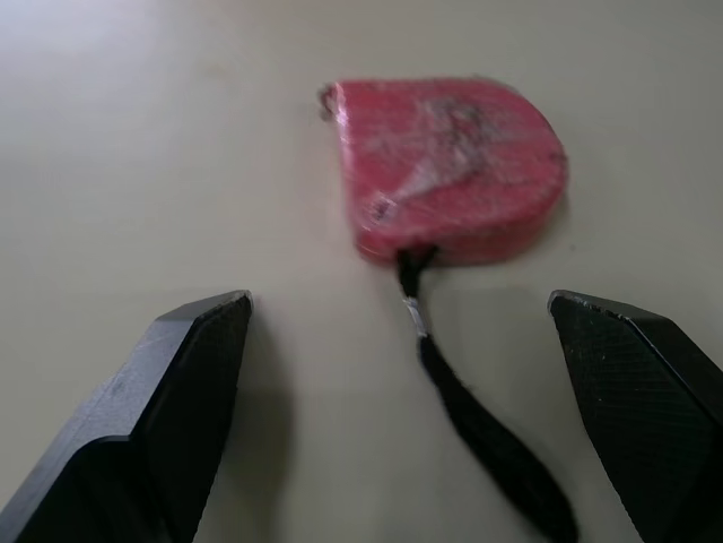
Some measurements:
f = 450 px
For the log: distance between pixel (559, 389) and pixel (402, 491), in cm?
3.9 centimeters

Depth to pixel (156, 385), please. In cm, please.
6.2 centimeters

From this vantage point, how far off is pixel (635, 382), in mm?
71 millimeters

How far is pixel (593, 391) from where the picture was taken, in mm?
85 millimeters

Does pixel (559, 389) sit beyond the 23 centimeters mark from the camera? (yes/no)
No

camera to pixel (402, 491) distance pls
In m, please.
0.083 meters

